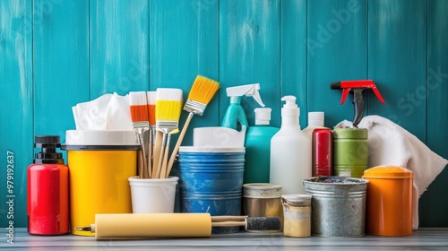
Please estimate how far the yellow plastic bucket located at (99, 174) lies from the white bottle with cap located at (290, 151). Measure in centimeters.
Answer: 37.2 centimeters
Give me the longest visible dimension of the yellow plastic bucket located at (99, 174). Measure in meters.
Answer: 0.199 meters
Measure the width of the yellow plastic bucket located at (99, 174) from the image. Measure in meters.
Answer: 0.125 meters
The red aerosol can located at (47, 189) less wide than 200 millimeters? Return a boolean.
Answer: true
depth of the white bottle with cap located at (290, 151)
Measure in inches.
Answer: 64.0 inches
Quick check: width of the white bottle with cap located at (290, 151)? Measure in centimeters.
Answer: 7.7 centimeters
